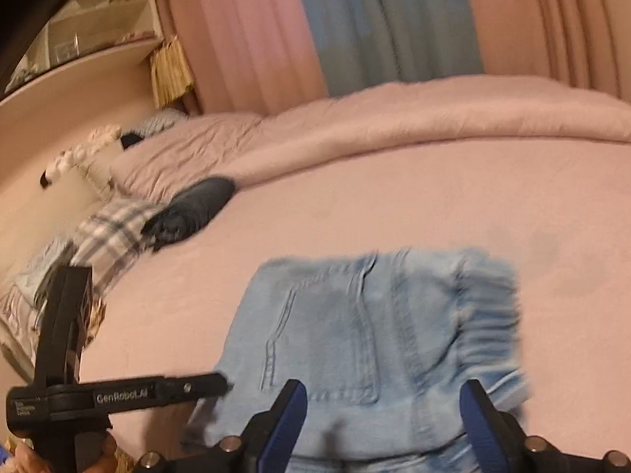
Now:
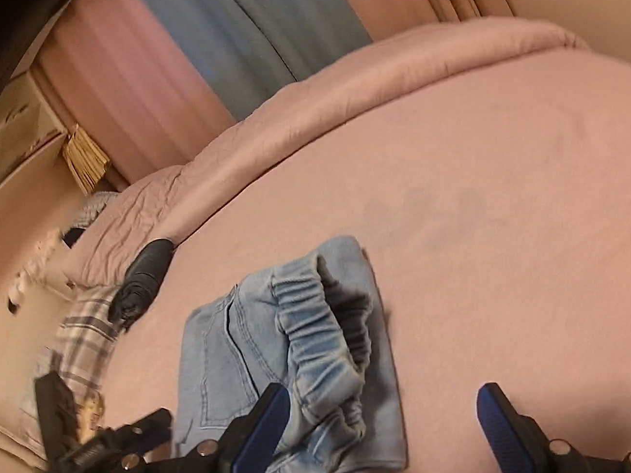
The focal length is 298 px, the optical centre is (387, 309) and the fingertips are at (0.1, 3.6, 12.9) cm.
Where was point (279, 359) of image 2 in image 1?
[436, 351]
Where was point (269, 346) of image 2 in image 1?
[426, 333]
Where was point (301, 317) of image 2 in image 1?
[484, 317]
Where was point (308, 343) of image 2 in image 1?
[480, 346]
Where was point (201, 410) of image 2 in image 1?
[263, 372]
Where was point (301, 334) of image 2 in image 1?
[481, 335]
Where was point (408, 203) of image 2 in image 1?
[534, 243]
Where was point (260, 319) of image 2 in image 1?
[430, 302]
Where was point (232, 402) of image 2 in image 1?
[331, 378]
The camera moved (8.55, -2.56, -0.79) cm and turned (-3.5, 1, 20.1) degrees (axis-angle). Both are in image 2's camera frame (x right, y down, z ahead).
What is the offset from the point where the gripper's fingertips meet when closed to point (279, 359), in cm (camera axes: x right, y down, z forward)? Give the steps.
Match in image 1: (436, 351)
Lens distortion: small
With the camera's turn undone = (436, 351) rotated by (3.5, -1, -20.1) degrees = (439, 315)
Disparity in x = 439 - 279 = 160 px
Pixels from centre = 439 - 387 = 52 px
Depth = (focal length × move right - pixels from centre × move ahead) / disparity = (298 × 8.55 - 52 × (-0.79)) / 160 = (2547.9 - (-41.08)) / 160 = 2588.98 / 160 = 16.2 cm
Right of the camera ≈ -6.2 cm
Down from the camera ≈ 2.9 cm
Offset = (right, down, depth) - fingertips = (-6.2, 2.9, 16.2) - (0.1, 3.6, 12.9) = (-6.3, -0.7, 3.3) cm
Between the fingers? no
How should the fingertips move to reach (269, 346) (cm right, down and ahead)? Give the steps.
Match in image 1: (426, 333)
Lens distortion: small
With the camera's turn undone = (426, 333) rotated by (3.5, -1, -20.1) degrees = (423, 301)
Disparity in x = 423 - 269 = 154 px
Pixels from centre = 423 - 387 = 36 px
Depth = (focal length × move right - pixels from centre × move ahead) / disparity = (298 × 8.55 - 36 × (-0.79)) / 154 = (2547.9 - (-28.44)) / 154 = 2576.34 / 154 = 16.7 cm
Right of the camera ≈ -7.1 cm
Down from the camera ≈ 2.2 cm
Offset = (right, down, depth) - fingertips = (-7.1, 2.2, 16.7) - (0.1, 3.6, 12.9) = (-7.2, -1.4, 3.8) cm
Between the fingers? no
